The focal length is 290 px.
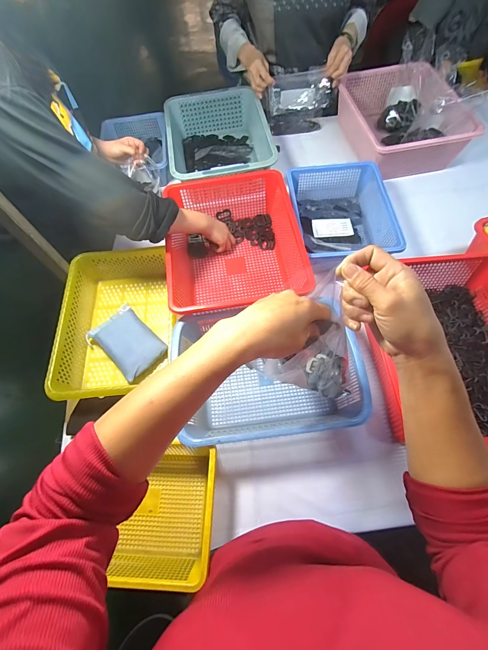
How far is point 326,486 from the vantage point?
0.55 m

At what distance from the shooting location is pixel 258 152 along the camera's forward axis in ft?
3.21

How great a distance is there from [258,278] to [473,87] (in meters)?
1.34

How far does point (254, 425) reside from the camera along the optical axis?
59.6 cm

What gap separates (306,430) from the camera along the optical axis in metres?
0.51

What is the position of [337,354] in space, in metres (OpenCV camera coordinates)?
(0.149, 0.048, 0.468)

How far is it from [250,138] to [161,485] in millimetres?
1082

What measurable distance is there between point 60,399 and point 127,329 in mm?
191

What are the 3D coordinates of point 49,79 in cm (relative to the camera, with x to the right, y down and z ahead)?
(-37.1, -46.6, 55.9)

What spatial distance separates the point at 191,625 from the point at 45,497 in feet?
0.45

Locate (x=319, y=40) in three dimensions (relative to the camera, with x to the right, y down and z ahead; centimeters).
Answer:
(23.1, -87.3, 90.3)

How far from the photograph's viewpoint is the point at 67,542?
200 millimetres

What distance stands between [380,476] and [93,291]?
2.556 ft

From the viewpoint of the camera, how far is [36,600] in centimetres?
16.8

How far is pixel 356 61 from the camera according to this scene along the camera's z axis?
1.47 meters

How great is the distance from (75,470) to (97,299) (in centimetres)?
63.6

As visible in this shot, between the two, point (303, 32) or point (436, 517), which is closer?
point (436, 517)

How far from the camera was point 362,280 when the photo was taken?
0.906ft

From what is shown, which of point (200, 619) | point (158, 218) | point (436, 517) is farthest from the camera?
point (158, 218)

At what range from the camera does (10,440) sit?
1.53 m

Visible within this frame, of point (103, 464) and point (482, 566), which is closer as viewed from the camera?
point (103, 464)

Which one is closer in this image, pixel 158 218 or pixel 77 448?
pixel 77 448

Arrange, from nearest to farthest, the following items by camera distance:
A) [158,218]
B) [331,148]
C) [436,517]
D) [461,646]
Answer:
[461,646] < [436,517] < [158,218] < [331,148]
